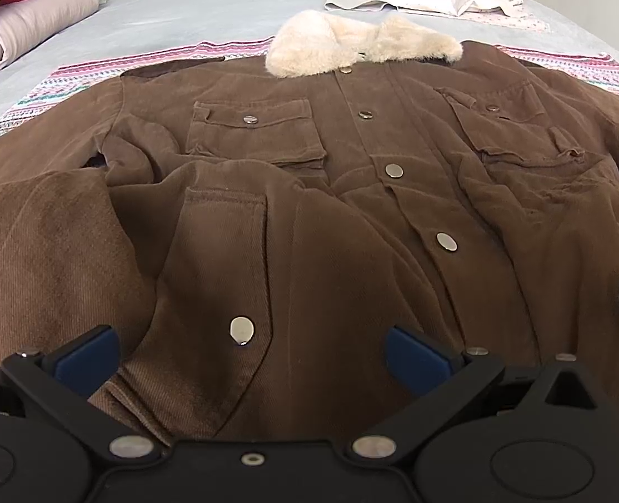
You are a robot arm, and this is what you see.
the spot at 22,40 or the spot at 512,110 farther away	the spot at 22,40
straight-line distance the spot at 63,46 to the spot at 175,123	753 millimeters
depth order the spot at 175,123 vs the spot at 176,224 - farther	the spot at 175,123
